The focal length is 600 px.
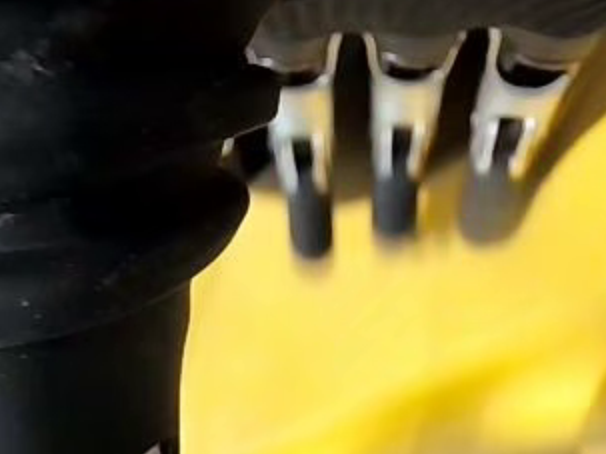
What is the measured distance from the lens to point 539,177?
0.475 feet

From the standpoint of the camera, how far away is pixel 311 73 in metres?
0.122

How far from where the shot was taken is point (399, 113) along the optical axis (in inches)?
5.23

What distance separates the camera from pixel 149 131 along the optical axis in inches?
2.13

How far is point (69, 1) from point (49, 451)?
47mm

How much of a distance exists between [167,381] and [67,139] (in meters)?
0.035

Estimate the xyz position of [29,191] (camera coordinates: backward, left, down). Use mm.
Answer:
(-52, 23, -3)

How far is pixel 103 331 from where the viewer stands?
0.206ft

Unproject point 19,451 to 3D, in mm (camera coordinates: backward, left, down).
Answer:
(-65, 30, 24)

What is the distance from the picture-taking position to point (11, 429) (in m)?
0.064

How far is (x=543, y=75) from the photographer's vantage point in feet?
0.381

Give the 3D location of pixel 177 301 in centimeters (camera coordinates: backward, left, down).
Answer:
(-6.9, 1.4, 0.9)

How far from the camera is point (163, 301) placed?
6.5cm

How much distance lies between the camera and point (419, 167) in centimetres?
14.9
